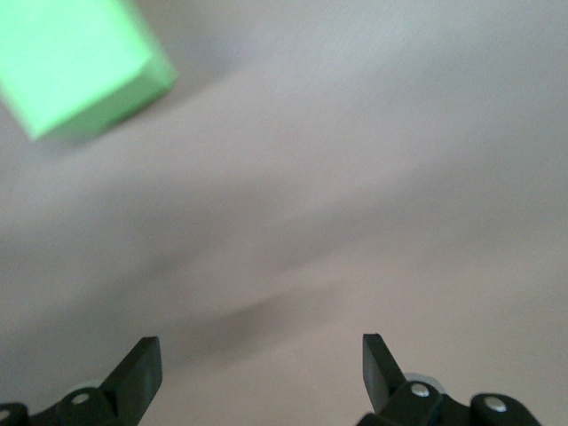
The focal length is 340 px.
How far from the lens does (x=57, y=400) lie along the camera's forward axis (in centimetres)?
25.0

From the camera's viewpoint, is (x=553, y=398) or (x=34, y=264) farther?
(x=553, y=398)

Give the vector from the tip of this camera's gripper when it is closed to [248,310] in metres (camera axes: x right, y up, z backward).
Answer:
(-0.016, -0.009, -0.081)

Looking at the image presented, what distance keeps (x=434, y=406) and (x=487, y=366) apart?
0.722 feet

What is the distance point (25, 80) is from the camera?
148 mm

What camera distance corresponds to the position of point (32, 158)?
21.0cm

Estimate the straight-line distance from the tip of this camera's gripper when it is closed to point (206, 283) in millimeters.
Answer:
88

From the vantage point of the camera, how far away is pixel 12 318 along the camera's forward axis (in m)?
0.235

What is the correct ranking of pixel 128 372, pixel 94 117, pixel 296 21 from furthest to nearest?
pixel 296 21, pixel 94 117, pixel 128 372

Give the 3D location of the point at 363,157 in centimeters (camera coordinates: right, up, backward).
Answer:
(5.1, 3.7, -22.5)

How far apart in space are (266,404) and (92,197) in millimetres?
198

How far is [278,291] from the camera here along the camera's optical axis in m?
0.243

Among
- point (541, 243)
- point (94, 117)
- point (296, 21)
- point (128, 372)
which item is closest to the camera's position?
point (128, 372)

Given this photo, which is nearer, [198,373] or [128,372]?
[128,372]

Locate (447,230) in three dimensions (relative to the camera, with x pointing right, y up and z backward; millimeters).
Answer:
(114, -11, -241)

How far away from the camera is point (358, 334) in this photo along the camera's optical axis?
0.839ft

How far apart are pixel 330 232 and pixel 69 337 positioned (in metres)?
0.199

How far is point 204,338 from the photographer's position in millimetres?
248

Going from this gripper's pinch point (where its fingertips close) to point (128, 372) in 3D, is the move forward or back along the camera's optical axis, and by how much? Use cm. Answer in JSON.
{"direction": "back", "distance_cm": 4.6}

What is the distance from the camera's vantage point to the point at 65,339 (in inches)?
9.49

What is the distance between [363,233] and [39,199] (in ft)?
0.698

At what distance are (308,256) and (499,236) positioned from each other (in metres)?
0.138

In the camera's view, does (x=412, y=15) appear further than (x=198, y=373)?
No

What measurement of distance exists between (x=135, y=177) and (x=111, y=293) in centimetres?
8.4

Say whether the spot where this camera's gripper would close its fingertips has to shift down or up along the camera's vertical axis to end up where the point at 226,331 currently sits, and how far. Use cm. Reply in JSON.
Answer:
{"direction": "down", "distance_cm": 2.5}

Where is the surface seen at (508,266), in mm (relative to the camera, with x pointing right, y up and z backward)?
(163, -39, -251)

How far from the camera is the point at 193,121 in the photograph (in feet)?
0.697
